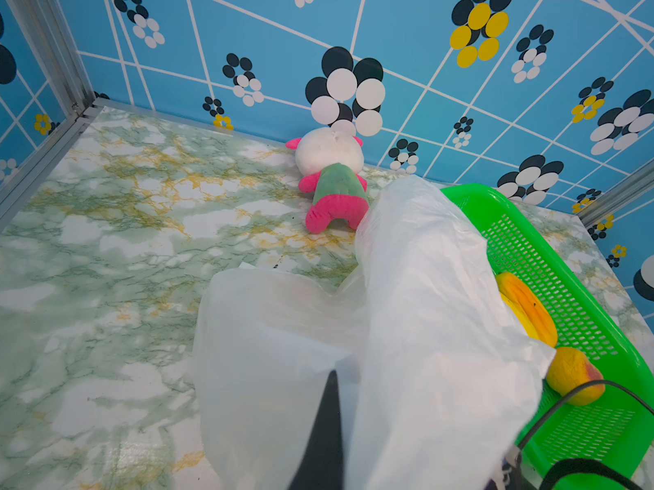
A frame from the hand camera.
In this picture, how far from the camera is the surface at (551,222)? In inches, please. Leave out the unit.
25.6
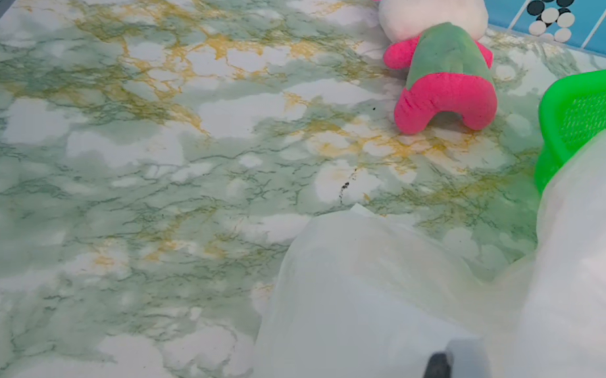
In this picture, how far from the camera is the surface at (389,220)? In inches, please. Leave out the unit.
15.8
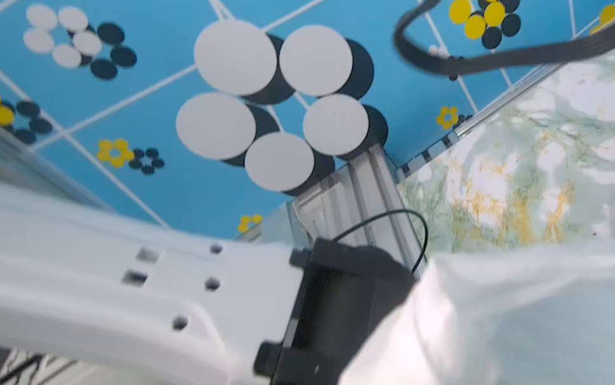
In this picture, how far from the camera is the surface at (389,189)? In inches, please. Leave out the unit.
19.0
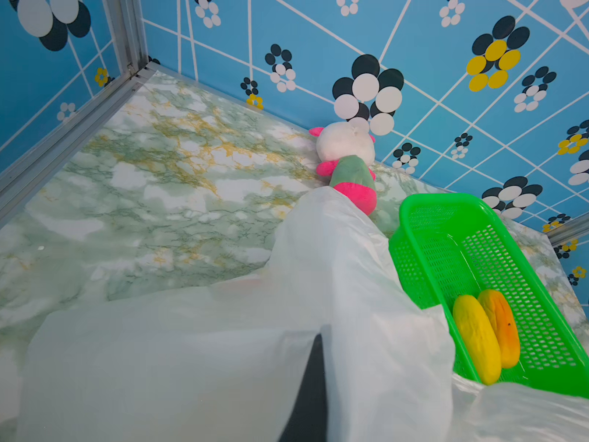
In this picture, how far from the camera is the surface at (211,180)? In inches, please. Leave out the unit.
16.6
